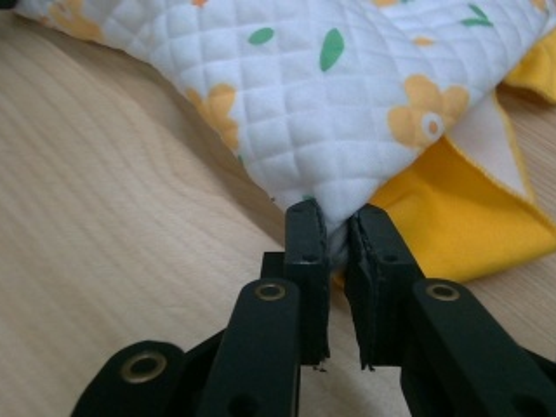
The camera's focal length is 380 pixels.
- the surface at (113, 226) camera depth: 0.129 m
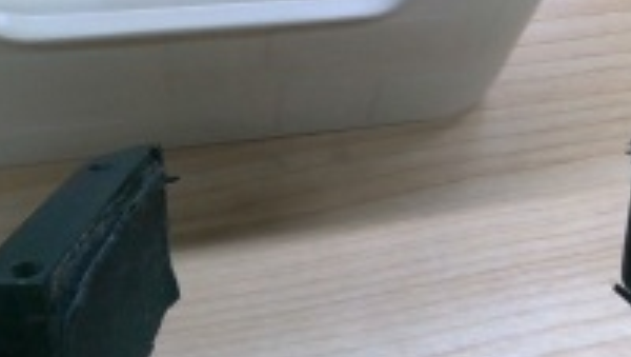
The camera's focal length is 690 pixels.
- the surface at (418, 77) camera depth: 0.171 m
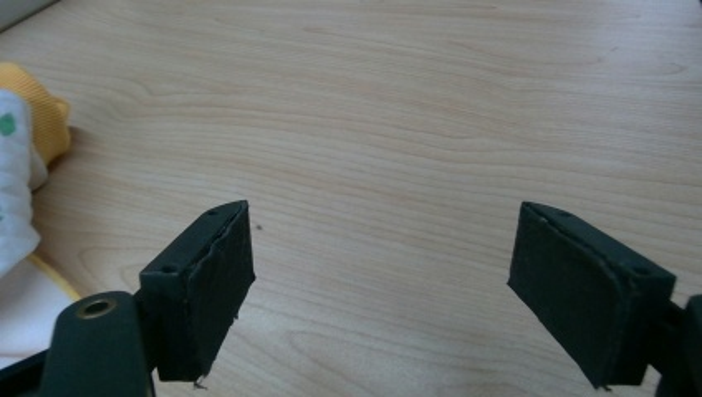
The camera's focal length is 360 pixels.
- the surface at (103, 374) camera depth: 0.047 m
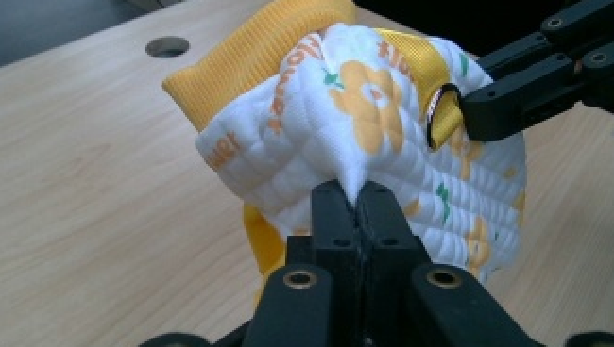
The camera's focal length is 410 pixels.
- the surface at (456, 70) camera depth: 0.155 m
